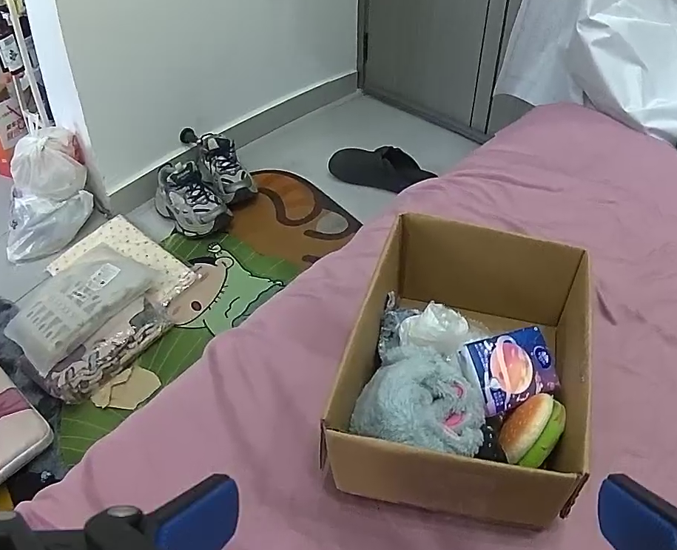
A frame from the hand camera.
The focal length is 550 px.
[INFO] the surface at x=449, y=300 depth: 47.2cm.
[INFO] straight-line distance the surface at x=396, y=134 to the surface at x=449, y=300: 120.6cm.
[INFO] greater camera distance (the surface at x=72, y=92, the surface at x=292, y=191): The surface at x=292, y=191.
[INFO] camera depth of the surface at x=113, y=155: 128.6cm.
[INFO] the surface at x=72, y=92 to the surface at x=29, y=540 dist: 129.3cm.
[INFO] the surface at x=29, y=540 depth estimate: 7.4cm.
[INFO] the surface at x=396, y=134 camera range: 159.3cm.
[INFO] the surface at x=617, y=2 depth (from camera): 71.1cm.
